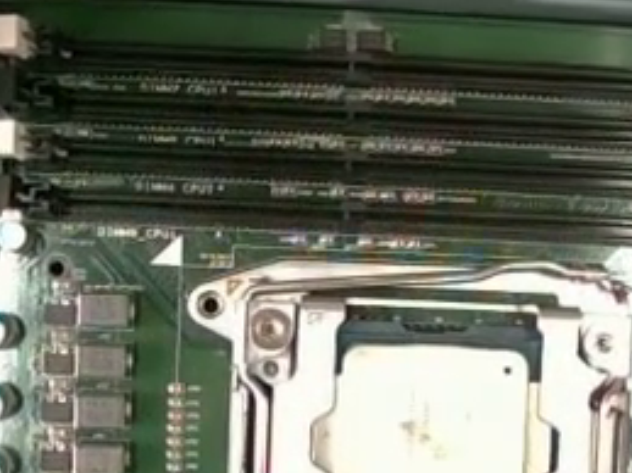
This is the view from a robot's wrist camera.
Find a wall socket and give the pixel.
No wall socket in view, so I can't say.
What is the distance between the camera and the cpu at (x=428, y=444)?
19.8cm
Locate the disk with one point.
I can't spot any disk.
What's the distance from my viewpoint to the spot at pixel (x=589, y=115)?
21.3cm
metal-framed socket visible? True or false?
True
